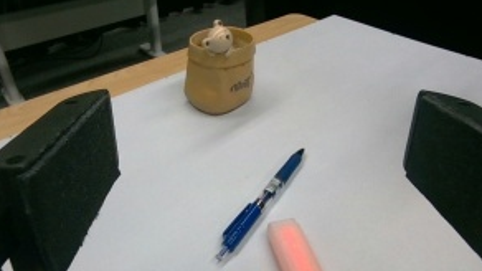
Q1. width of the pot seen at <220, 70> more than 0.06 metres?
A1. Yes.

Q2. camera frame: the location of the pen seen at <263, 204> relative to the pot seen at <220, 70>, as left/right, up/down, forward/back distances?
A2. Right: 0.040 metres, then down: 0.126 metres, then back: 0.088 metres.

